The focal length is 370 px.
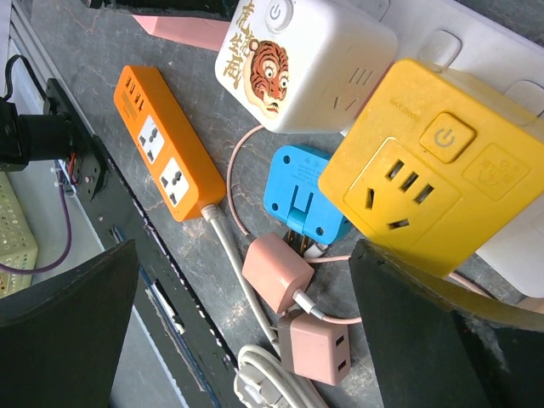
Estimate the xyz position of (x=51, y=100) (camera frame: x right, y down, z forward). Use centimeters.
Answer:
(-32.3, -15.1, 51.5)

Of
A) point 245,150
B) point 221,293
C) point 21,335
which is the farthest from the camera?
point 221,293

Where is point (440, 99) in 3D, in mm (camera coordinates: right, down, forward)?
(52, -32, 117)

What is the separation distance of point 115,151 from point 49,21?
0.833 feet

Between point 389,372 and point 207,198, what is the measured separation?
223 mm

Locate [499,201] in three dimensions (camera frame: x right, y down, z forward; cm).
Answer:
(6.6, -0.1, 11.2)

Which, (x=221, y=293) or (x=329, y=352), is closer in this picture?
(x=329, y=352)

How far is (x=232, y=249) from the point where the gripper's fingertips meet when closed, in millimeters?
172

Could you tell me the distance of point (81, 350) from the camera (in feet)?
0.307

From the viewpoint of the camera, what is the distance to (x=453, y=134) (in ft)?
0.379

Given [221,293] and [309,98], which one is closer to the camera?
[309,98]

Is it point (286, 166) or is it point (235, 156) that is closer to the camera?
point (286, 166)

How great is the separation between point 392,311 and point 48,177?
2.122ft

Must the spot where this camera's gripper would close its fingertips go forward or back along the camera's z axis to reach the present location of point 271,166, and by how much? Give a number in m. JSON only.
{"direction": "forward", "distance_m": 0.115}

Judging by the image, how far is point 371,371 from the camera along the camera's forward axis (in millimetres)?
253

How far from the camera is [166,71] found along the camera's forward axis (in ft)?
1.157

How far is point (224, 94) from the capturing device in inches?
11.99

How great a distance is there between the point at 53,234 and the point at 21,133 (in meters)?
0.253

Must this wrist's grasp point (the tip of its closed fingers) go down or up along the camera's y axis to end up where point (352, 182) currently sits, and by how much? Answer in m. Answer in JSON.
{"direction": "up", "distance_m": 0.025}

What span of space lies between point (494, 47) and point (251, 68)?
10.2cm

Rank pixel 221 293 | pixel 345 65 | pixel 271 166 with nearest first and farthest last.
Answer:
pixel 345 65 → pixel 271 166 → pixel 221 293

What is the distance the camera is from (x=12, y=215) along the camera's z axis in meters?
0.713

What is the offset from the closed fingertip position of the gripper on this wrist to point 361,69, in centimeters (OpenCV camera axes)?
(5.1, -7.8, 1.8)

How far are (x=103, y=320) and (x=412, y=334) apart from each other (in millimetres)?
88

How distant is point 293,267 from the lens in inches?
9.89

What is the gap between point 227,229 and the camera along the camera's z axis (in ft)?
1.071

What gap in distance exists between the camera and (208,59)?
0.311m
